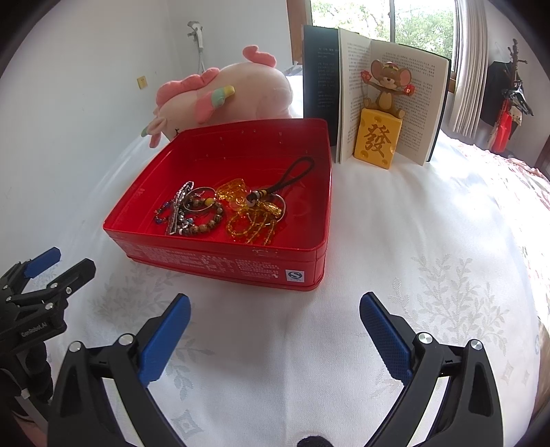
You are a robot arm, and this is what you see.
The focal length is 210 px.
What's the distance to the surface at column 177, row 322 from the camera position?
86 mm

What's the distance to the red tin @ column 219, row 265 from the camera position?
181 mm

What's the distance to the open book @ column 427, row 93 from the camera position?
203 mm

What's the distance to the surface at column 256, row 225 from the camera position?
242 mm

What's the distance to the surface at column 345, row 222 from the camera position?
234 mm

What's the distance to the mouse figurine @ column 378, row 138 from the camera position?
274 mm

